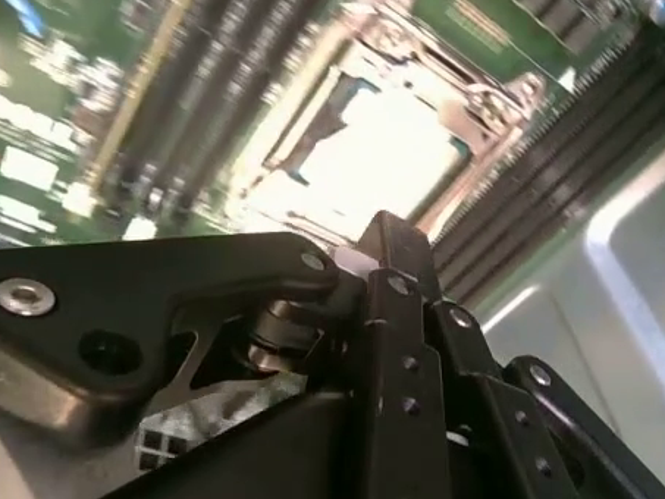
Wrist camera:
Q: Along the viewing direction, how far away is point column 347, row 35, in mm?
A: 173
Q: Along the viewing direction, how far away is point column 639, row 27, in mm?
A: 177
Q: Along the viewing direction, how far away is point column 529, row 165, in mm?
A: 209
Q: Along the viewing direction, how far away is point column 370, row 247, in mm?
A: 142
Q: Along the viewing direction, how far away is point column 447, row 374, in mm?
A: 103
